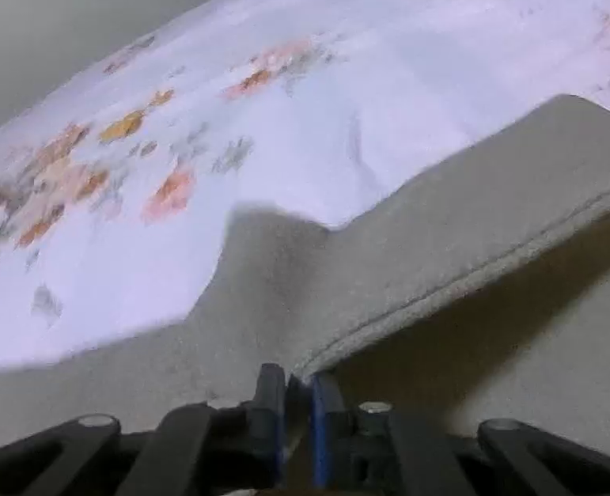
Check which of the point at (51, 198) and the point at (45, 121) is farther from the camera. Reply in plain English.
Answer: The point at (45, 121) is further.
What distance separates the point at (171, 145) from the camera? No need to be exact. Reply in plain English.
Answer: The point at (171, 145) sits about 22 inches away.
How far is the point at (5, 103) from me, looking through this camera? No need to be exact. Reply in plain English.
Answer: The depth is 72 inches.
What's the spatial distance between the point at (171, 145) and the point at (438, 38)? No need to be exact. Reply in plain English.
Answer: Roughly 11 inches.
